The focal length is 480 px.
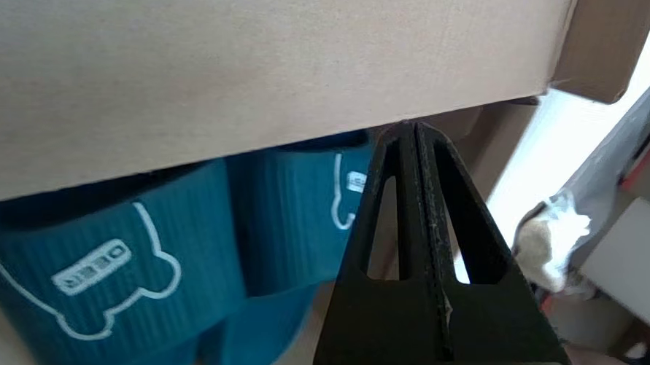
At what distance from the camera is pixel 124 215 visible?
182 mm

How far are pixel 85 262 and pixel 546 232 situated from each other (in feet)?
2.84

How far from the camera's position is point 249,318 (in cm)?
31.3

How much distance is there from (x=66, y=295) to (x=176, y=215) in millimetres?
48

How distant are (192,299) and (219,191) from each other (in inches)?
1.91

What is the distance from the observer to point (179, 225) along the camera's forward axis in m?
0.20

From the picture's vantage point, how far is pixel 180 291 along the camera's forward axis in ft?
0.69

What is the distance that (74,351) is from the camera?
0.663 ft

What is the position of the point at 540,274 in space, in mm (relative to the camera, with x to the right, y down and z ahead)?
(427, 183, 912)

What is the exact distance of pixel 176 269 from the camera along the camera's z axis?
20.4 cm

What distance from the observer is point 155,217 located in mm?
189

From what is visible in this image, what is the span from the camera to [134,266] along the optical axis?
7.60 inches

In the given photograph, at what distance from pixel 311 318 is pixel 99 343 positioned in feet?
0.64

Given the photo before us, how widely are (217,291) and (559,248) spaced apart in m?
0.84

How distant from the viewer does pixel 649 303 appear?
109.5 cm

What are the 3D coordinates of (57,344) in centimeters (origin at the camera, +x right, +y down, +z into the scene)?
(-10.5, 6.4, 20.0)

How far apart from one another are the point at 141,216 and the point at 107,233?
0.042 feet

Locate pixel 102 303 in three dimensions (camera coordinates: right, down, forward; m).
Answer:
(-0.085, 0.047, 0.194)
